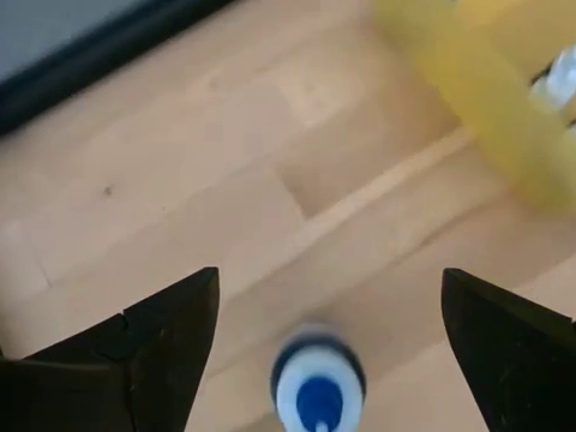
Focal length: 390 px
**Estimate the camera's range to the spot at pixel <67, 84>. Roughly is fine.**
23 centimeters

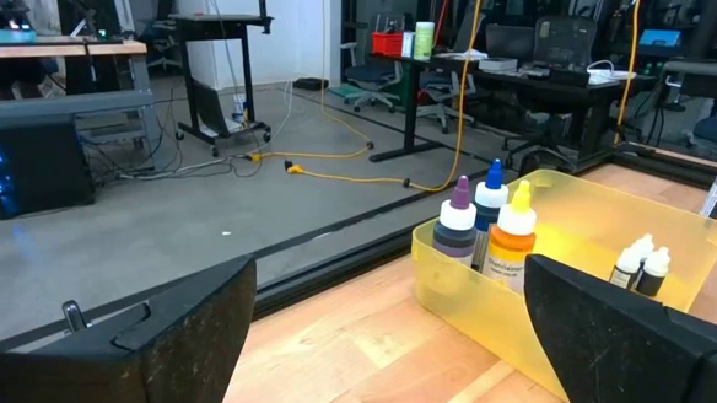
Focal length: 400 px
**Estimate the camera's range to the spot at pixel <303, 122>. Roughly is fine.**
370 centimeters

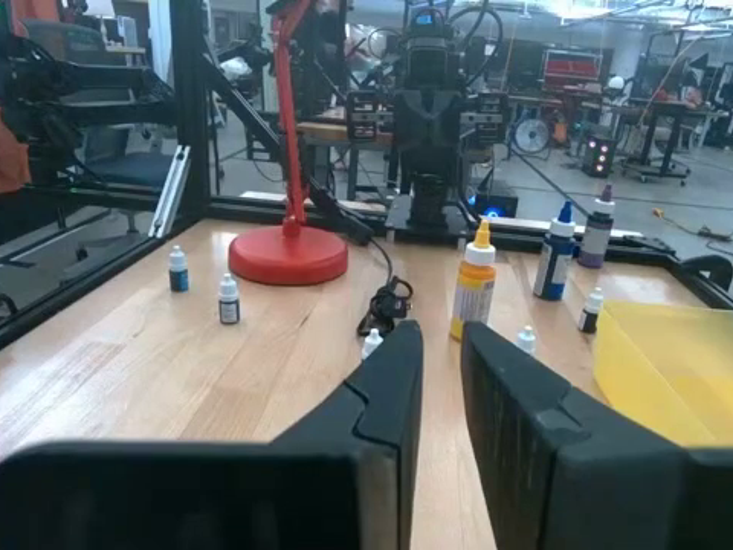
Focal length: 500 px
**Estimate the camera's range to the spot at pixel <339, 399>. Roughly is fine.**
7 centimeters

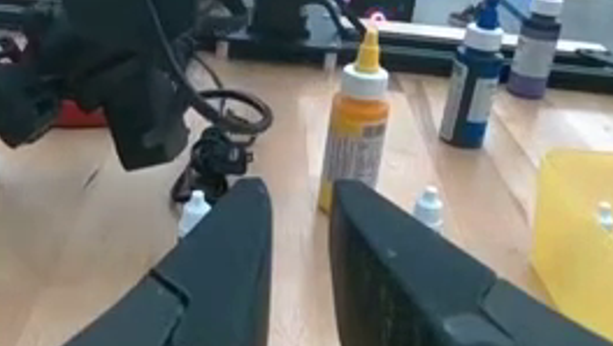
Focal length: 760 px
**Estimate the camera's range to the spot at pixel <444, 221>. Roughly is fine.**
51 centimeters

